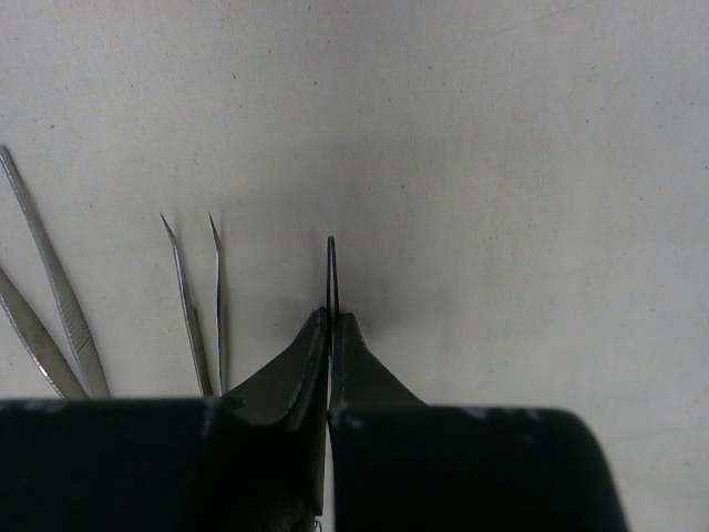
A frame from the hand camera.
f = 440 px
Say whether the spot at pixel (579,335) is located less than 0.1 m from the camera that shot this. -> no
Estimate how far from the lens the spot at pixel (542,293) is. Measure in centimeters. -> Roughly 14.9 cm.
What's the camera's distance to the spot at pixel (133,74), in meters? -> It's about 0.114 m away.
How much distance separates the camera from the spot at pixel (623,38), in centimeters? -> That's 11.6 cm.
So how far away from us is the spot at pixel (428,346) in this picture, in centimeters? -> I'd say 15.7 cm.
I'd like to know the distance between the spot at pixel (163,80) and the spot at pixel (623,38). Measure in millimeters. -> roughly 123 mm
